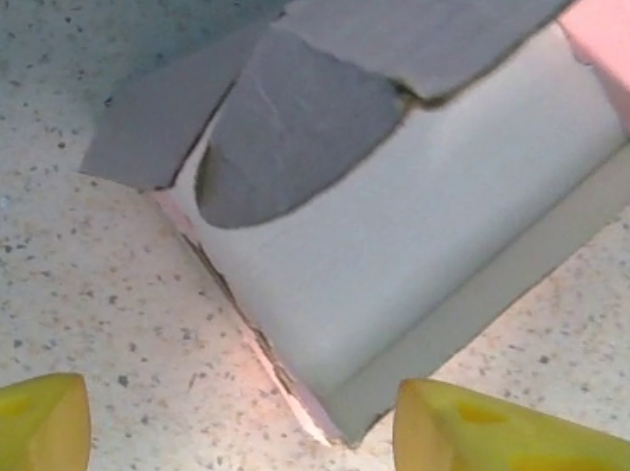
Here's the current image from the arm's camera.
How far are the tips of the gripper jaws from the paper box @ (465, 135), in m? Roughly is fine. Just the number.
0.21

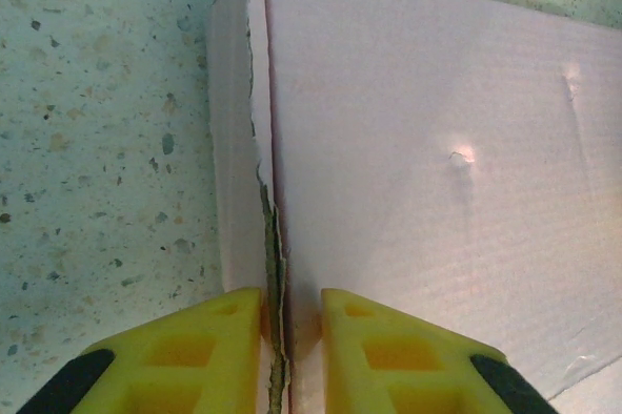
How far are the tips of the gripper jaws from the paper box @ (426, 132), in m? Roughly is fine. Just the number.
0.06

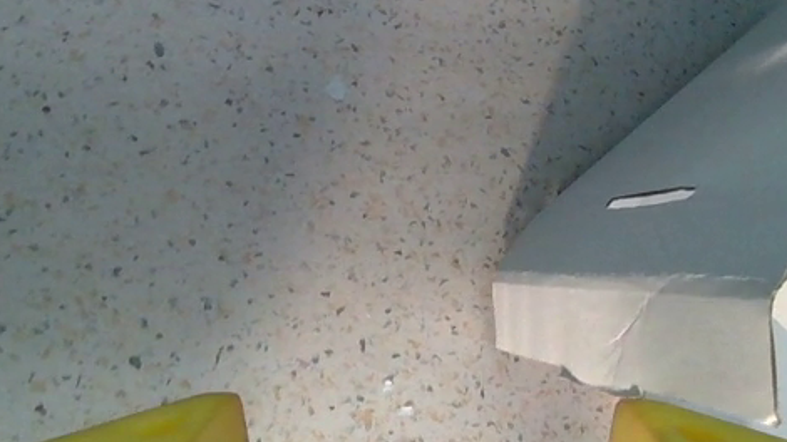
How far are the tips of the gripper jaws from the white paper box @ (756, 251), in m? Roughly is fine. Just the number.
0.09

